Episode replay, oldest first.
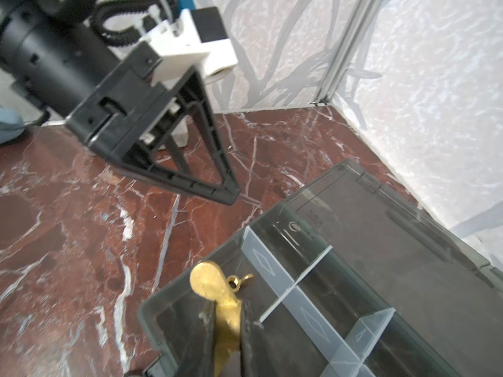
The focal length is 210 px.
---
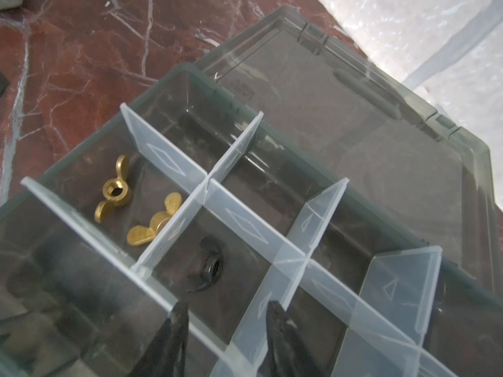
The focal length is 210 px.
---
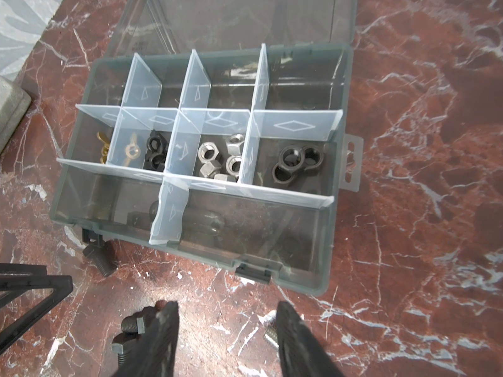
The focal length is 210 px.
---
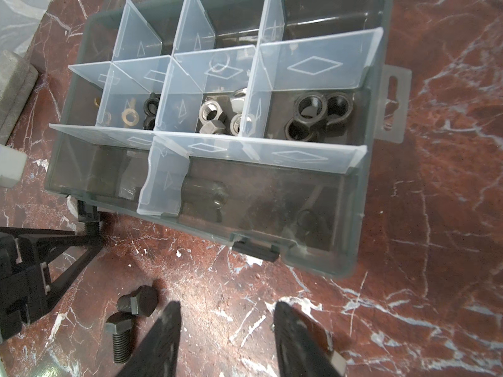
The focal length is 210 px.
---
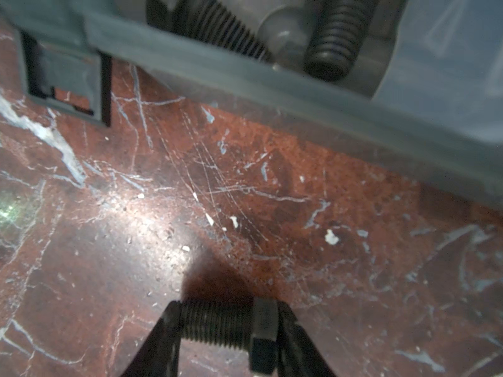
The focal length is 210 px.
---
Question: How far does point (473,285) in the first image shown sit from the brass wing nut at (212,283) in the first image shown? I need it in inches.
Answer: 16 inches

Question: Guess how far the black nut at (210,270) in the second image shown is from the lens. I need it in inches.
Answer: 6 inches

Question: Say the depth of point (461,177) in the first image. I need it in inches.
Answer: 15 inches

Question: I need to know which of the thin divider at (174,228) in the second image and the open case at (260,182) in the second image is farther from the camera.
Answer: the open case

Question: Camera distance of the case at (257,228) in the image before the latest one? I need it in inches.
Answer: 7 inches

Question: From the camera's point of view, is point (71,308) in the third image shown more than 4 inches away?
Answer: yes

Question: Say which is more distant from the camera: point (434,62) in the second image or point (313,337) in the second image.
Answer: point (434,62) in the second image

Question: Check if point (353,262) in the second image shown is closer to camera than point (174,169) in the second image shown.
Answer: no

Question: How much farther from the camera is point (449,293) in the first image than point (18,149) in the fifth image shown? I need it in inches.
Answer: 9 inches

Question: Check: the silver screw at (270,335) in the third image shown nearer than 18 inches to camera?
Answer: yes

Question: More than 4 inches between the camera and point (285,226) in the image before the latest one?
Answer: yes

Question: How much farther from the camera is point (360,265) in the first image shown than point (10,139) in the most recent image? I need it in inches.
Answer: 9 inches

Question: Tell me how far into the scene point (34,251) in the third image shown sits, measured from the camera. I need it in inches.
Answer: 11 inches

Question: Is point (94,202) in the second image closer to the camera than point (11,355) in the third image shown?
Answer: yes

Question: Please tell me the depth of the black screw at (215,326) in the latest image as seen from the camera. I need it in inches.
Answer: 3 inches

